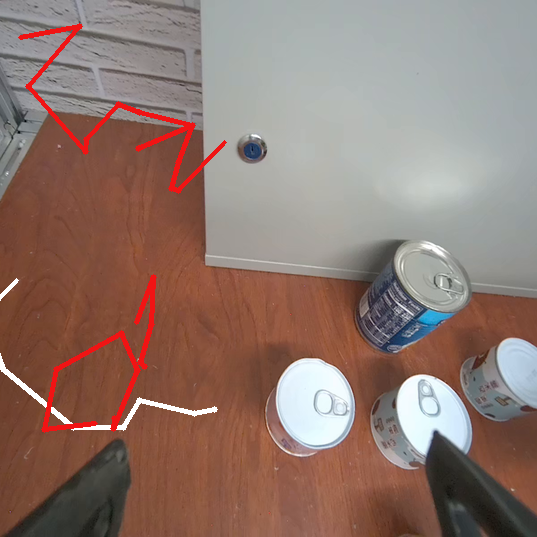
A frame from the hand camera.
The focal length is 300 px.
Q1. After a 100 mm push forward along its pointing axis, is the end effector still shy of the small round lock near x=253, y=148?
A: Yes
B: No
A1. A: Yes

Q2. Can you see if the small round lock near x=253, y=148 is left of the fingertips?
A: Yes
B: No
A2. A: Yes

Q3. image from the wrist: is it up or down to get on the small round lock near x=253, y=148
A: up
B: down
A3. A: up

